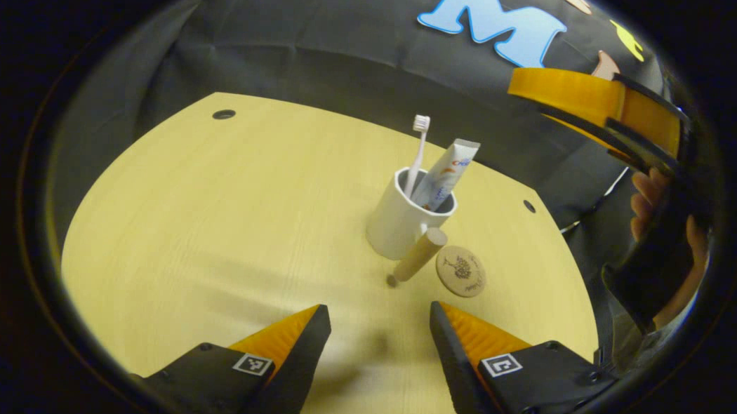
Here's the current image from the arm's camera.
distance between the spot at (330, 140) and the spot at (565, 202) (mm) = 966
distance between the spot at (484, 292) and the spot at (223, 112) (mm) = 700
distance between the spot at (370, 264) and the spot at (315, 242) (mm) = 75
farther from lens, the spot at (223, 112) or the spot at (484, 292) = spot at (223, 112)
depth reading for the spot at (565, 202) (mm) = 694
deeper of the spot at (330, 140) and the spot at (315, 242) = spot at (330, 140)
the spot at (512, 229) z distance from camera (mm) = 458
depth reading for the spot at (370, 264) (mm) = 270
